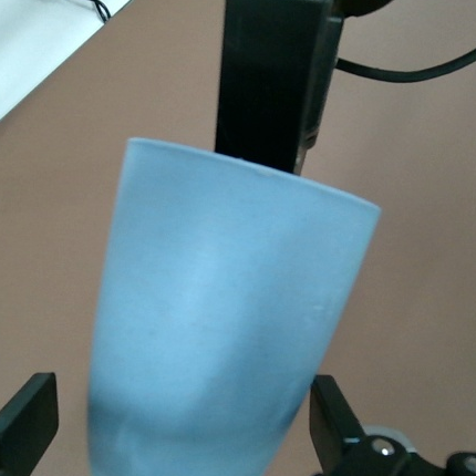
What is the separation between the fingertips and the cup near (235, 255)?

about 0.076 m

